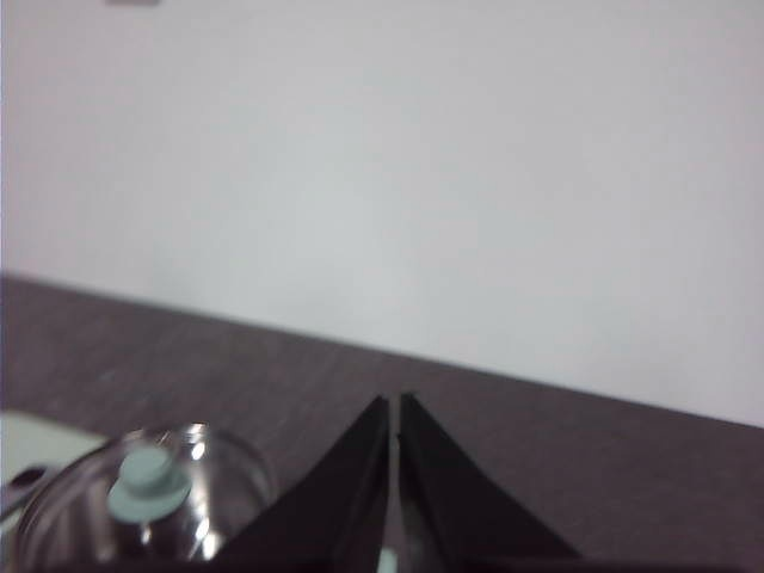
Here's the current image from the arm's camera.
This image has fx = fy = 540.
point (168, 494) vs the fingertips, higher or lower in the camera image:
lower
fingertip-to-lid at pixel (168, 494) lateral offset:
14.1 centimeters to the left
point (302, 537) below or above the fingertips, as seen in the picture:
below
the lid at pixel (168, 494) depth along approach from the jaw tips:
16.6 centimeters
